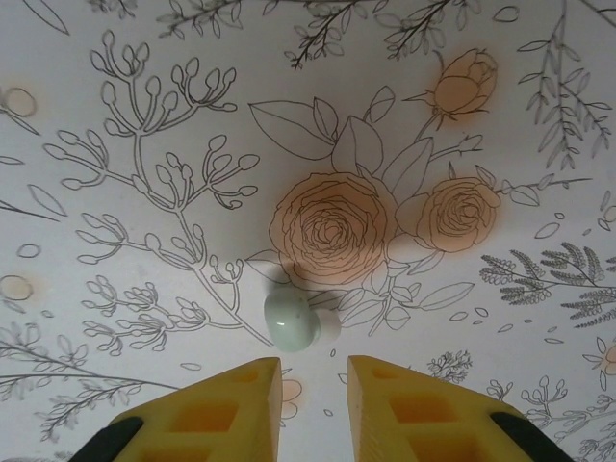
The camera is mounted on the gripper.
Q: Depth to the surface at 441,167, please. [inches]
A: Roughly 4.5 in.
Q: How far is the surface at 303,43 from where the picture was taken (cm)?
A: I'd say 9.6 cm.
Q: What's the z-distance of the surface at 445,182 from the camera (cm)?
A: Roughly 11.6 cm from the viewpoint.
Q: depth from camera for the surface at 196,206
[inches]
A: About 4.3 in.
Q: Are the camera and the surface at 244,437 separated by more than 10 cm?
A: no
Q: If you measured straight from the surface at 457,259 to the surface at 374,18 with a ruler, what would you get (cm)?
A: Approximately 7.9 cm.
